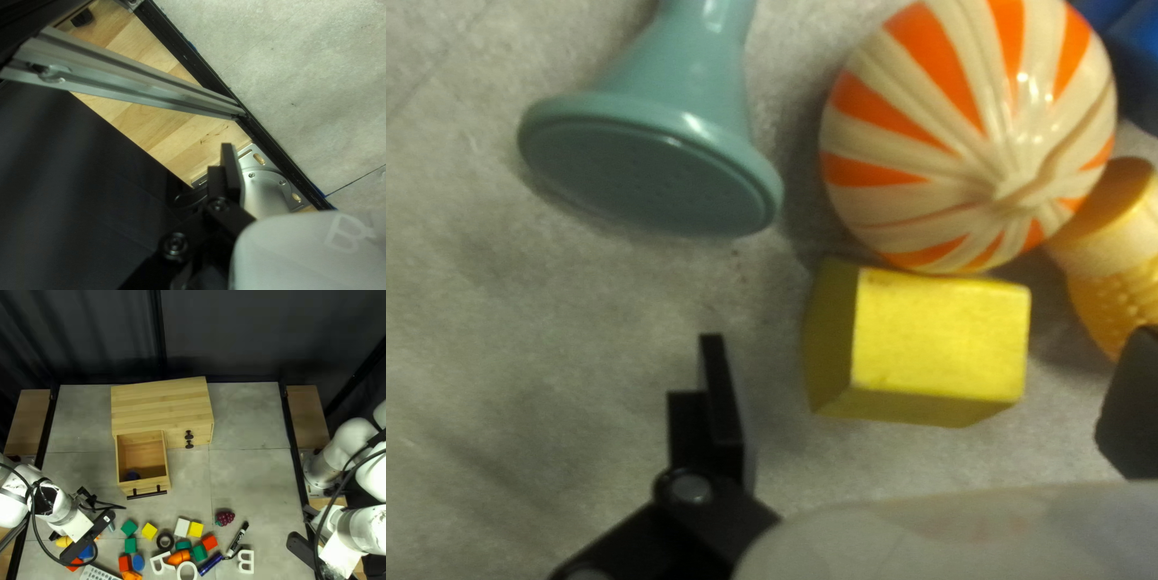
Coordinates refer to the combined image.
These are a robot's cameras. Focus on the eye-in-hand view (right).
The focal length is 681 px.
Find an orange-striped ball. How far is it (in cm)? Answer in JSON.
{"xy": [960, 126], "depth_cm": 11.3}
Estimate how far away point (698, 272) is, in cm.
16.9
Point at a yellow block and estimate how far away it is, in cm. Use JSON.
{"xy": [935, 334], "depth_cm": 14.4}
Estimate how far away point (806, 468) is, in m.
0.206
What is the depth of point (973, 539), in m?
0.077
